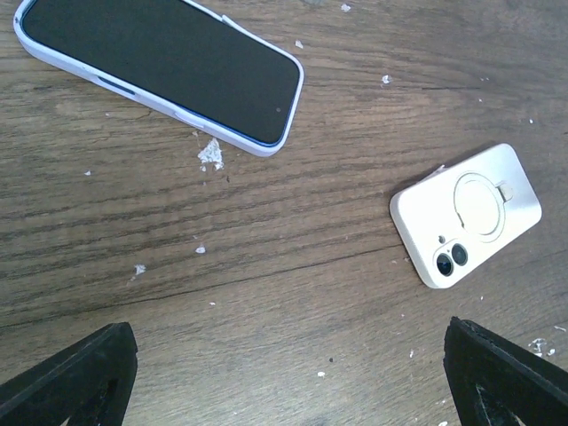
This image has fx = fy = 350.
| the case at column 44, row 53 alignment move from the tool axis | Left 12.4 cm / up 7.3 cm |
| lateral correction for the cream cased phone at column 460, row 215 | Right 12.9 cm |
| the cream cased phone at column 460, row 215 forward offset from fingertips along the gripper's axis | 16.5 cm |
| tool tip to the case at column 44, row 53 along axis | 12.2 cm |
